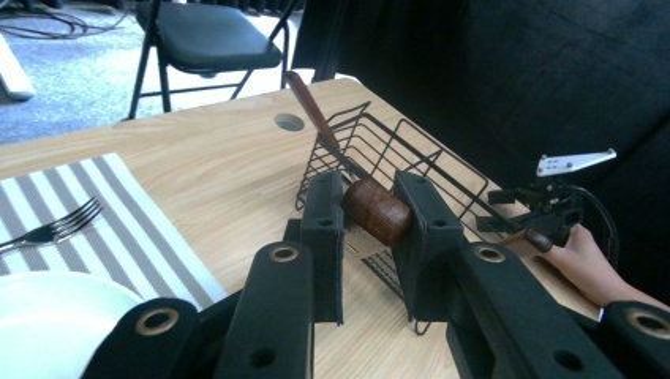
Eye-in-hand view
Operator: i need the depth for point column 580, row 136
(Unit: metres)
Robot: It's 1.169 m away.
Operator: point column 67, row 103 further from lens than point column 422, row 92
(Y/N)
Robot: N
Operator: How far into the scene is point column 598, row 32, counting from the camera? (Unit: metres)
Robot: 1.073 m, roughly.
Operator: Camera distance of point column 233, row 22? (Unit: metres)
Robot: About 1.156 m from the camera.
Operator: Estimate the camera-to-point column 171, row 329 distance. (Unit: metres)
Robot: Looks like 0.054 m.
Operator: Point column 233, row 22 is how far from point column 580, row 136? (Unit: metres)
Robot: Approximately 1.249 m.
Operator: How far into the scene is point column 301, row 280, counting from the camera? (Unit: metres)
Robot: The depth is 0.064 m.
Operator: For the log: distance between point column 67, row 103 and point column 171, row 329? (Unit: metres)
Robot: 1.596 m
